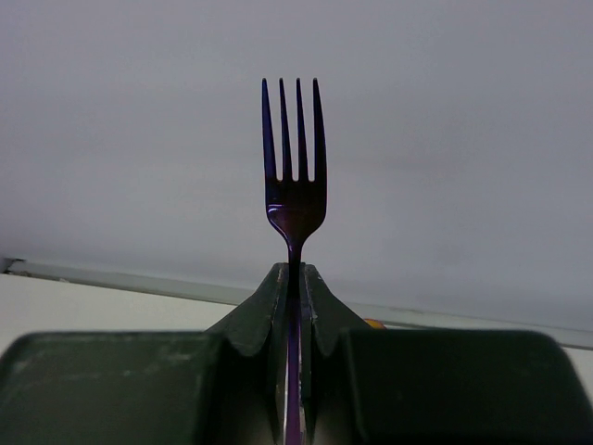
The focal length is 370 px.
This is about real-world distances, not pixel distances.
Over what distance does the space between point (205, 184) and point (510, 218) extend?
30.9 centimetres

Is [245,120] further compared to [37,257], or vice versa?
[37,257]

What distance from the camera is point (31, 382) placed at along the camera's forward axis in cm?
3.1

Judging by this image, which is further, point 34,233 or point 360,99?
point 34,233

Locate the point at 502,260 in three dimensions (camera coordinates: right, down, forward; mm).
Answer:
(223, 42, 386)

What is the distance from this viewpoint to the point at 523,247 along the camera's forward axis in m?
0.368

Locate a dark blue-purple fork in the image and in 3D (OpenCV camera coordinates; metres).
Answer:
[294, 190], at (0.000, -0.011, 0.133)

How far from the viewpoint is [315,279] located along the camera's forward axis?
4.77 inches

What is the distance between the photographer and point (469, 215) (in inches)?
13.91

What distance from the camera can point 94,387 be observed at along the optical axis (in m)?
0.031

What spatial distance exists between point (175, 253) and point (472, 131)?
1.260ft

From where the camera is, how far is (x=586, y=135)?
279 millimetres

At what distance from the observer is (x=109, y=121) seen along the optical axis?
36.0 cm

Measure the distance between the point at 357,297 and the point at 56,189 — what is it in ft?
1.338

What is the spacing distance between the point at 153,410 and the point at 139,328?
0.508 metres

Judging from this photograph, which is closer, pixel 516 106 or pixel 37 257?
pixel 516 106

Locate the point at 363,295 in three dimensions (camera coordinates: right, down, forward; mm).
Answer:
(92, 97, 479)

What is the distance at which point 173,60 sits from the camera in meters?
0.302
